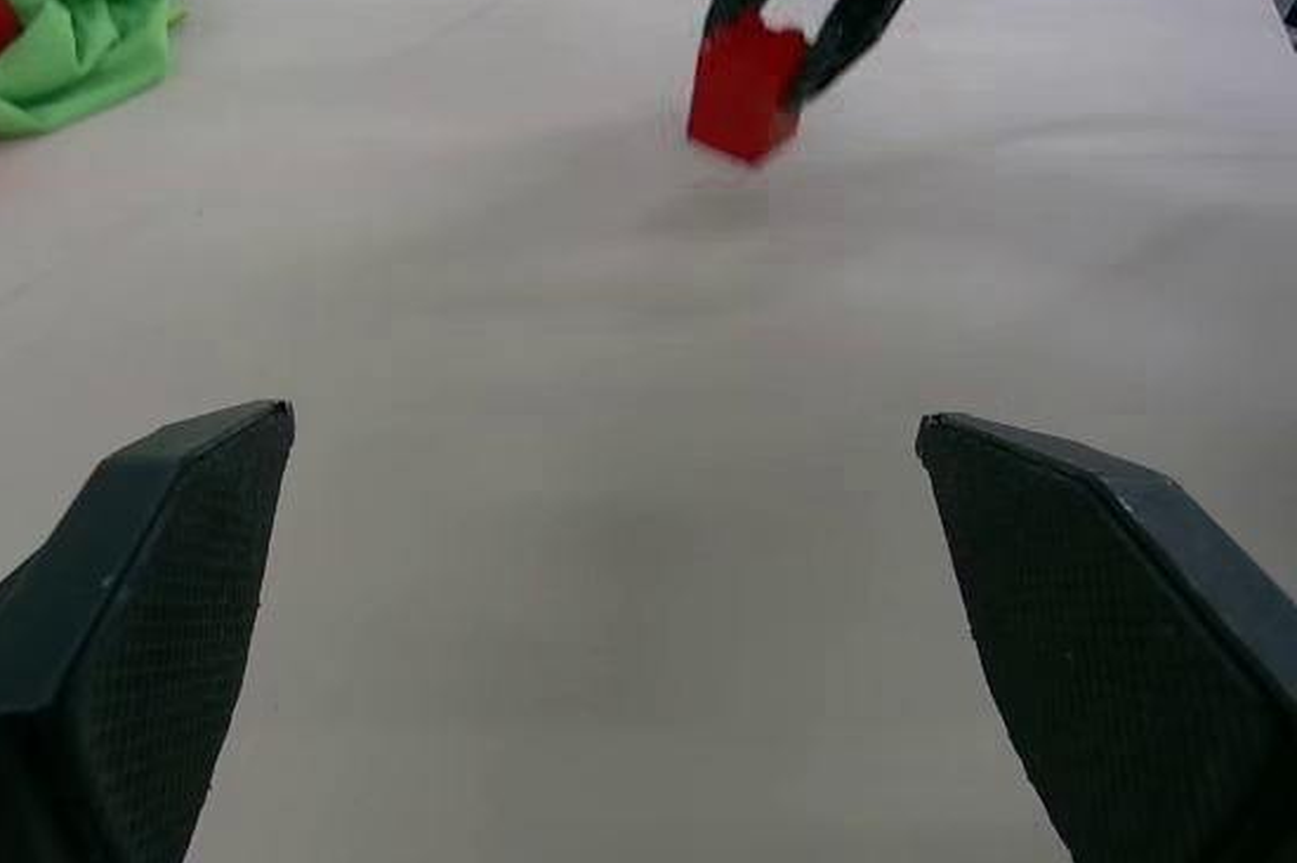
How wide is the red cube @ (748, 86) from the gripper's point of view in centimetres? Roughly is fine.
4 cm
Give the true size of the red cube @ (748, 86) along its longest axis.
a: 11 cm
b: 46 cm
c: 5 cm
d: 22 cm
c
